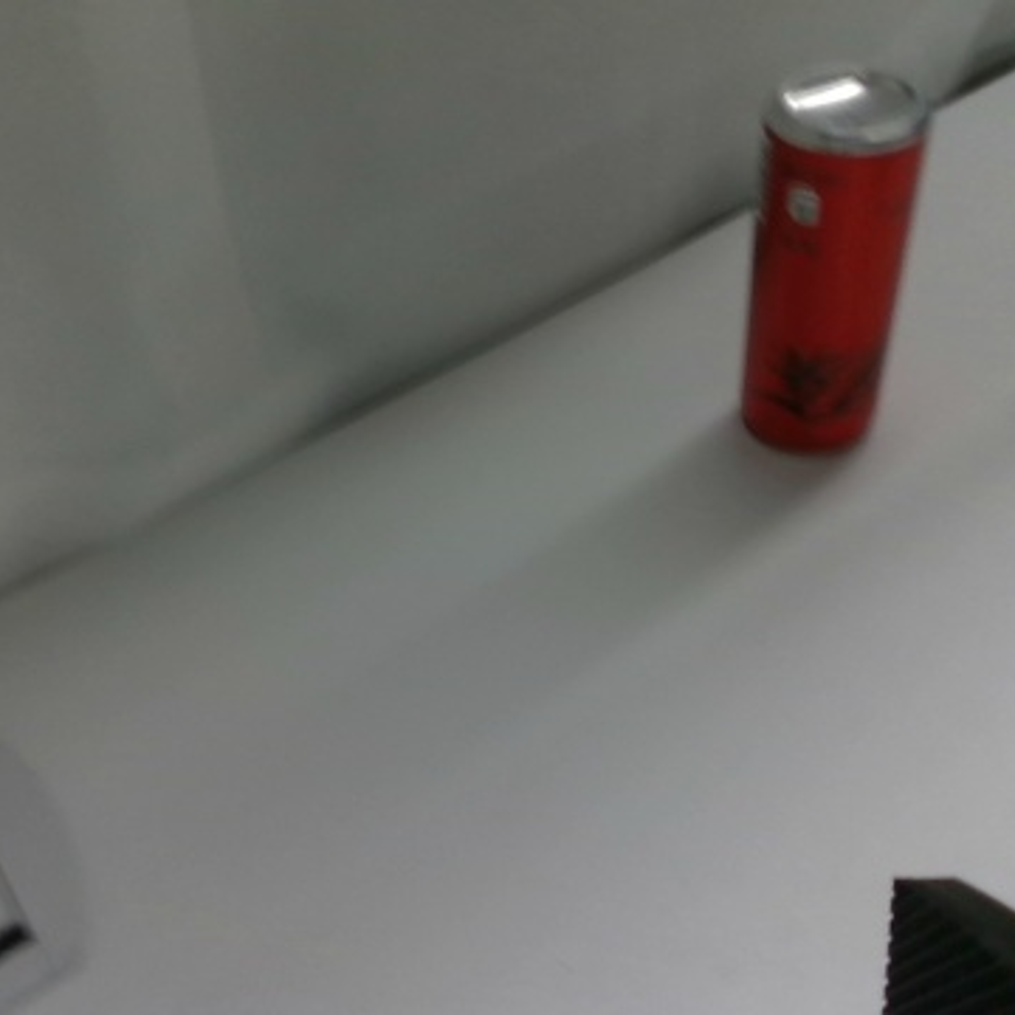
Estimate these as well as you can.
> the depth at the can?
16.4 in
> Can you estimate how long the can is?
5.3 in
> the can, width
2.0 in
